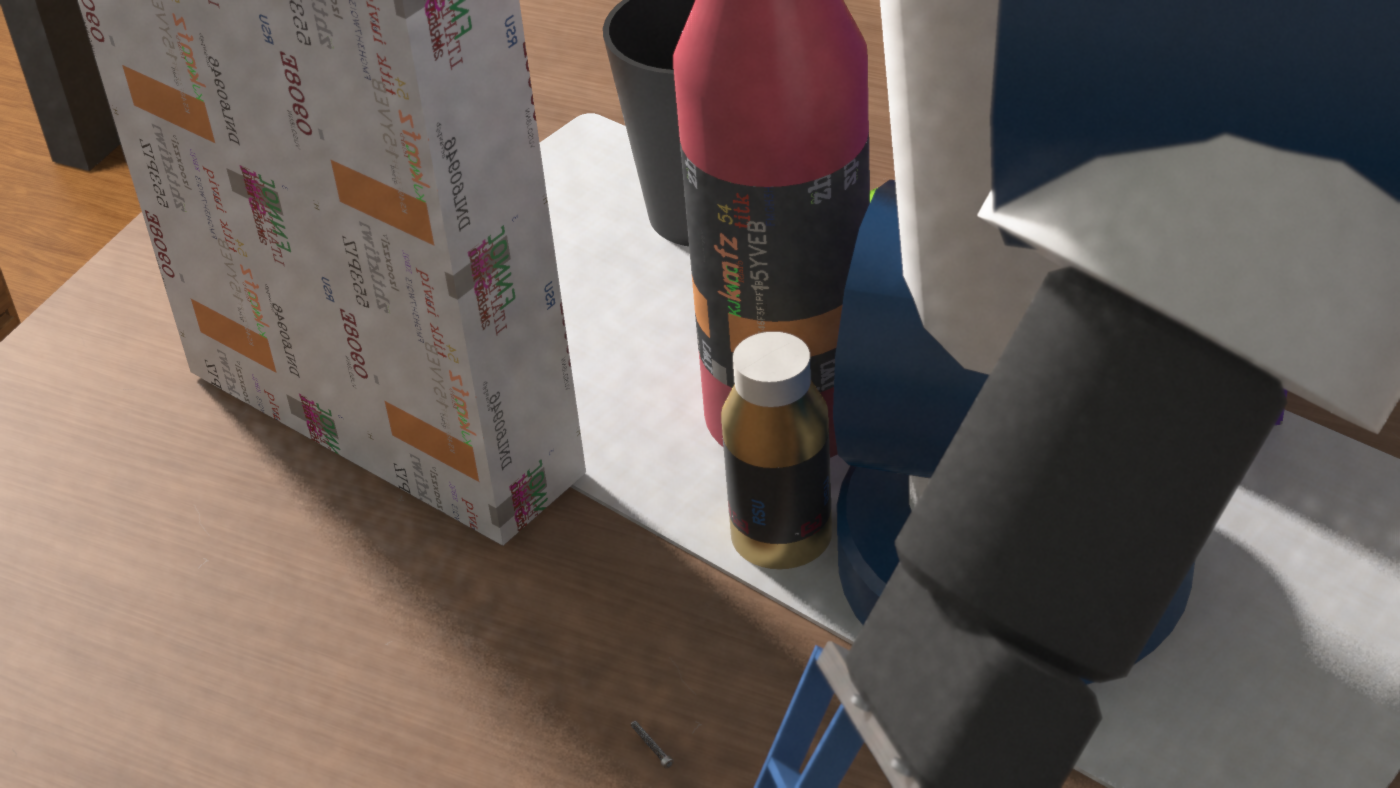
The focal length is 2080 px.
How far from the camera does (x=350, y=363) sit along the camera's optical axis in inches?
34.43

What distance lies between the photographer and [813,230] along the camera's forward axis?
0.824 m

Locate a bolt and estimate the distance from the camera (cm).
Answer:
[653,745], 79.3 cm

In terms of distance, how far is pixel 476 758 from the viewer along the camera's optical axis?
79.9 cm

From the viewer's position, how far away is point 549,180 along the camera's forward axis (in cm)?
107.8

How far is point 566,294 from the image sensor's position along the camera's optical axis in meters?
1.006

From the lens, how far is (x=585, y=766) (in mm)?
793

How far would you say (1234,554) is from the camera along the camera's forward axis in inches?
33.44

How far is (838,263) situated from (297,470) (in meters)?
0.266

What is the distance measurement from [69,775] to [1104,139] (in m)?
0.581

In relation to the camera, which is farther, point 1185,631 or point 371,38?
point 1185,631

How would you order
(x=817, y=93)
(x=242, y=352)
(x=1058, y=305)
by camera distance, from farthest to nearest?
(x=242, y=352) → (x=817, y=93) → (x=1058, y=305)

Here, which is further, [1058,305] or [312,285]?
[312,285]

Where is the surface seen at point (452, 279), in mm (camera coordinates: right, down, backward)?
(-94, -43, -785)

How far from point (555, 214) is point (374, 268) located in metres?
0.248

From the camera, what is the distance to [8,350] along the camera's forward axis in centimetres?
100.6

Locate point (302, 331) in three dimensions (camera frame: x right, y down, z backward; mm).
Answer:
(-169, -27, -886)

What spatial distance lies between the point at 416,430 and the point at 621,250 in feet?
0.648
